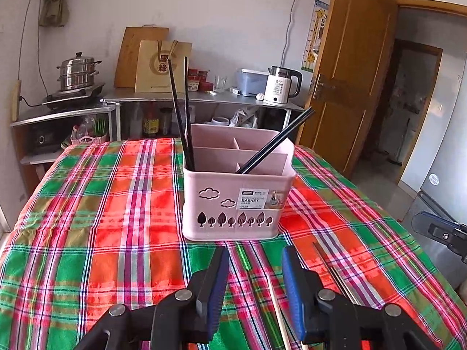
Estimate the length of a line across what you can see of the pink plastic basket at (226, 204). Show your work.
Physical span ≈ 17.1 cm
Edges: (238, 240), (240, 127)
Span in pixels = √((240 - 238)² + (240 - 127)²) = 113 px
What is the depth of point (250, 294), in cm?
25.2
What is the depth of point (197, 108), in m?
1.47
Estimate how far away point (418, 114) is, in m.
2.97
